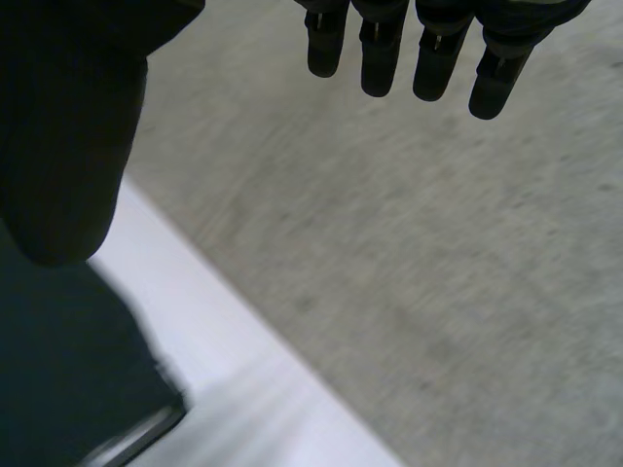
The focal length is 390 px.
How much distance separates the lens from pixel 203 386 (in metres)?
0.426

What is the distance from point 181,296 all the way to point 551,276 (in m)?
0.480

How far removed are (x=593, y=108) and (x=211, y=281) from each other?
56.5 centimetres

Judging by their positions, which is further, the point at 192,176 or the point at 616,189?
the point at 192,176

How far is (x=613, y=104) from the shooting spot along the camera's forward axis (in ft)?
1.480

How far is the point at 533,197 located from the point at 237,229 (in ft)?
1.401

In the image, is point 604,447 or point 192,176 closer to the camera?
point 604,447

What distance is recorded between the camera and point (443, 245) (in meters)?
0.517

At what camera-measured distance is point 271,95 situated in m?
0.604

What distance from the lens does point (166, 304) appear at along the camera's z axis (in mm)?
494

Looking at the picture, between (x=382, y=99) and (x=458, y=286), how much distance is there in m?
0.280

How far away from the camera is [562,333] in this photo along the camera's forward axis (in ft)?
1.541

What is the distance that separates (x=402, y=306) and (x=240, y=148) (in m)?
0.351

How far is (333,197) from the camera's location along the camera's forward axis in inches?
22.40

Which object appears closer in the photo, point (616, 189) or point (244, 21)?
point (616, 189)

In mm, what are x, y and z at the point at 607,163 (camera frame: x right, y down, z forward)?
(358, -79, 453)

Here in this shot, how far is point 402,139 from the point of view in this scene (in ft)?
1.755

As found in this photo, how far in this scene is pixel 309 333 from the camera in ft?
1.917

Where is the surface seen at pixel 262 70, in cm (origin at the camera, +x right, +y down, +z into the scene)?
(-7.3, -25.5, 60.9)

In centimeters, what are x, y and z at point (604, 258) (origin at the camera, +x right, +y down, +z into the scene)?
(35.4, 3.4, 45.4)

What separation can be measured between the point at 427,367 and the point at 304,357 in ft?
0.595
